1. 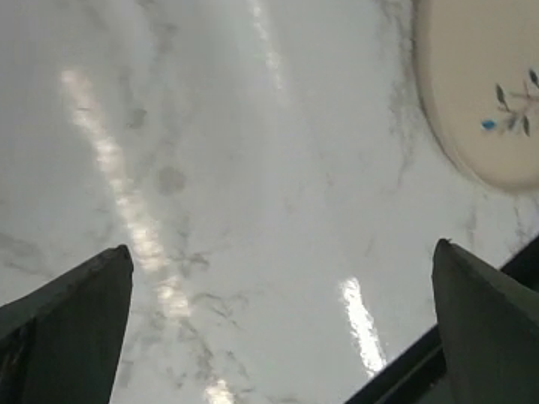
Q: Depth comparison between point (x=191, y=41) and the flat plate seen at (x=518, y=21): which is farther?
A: The flat plate seen at (x=518, y=21).
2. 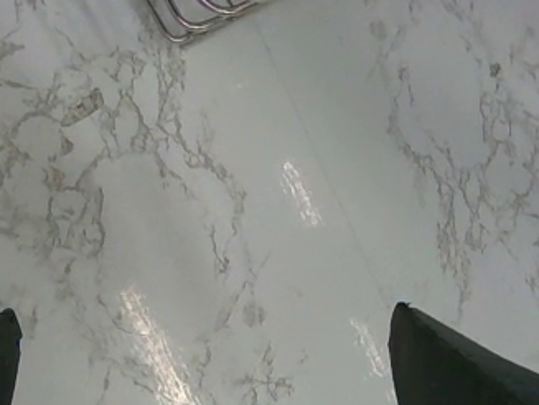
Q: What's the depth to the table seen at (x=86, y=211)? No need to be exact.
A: 30 cm.
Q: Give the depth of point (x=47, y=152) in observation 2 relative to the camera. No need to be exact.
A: 30 cm.
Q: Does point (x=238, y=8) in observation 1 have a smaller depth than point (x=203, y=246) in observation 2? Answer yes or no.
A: Yes.
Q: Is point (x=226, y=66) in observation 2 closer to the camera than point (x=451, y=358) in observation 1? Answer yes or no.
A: No.
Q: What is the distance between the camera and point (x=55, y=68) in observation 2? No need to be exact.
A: 31 cm.
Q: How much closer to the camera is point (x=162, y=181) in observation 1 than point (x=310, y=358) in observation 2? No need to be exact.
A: 9 cm.
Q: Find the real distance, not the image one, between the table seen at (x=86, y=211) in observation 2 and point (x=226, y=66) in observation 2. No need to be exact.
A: 11 cm.
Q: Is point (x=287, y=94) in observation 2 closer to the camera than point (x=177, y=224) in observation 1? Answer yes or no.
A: No.
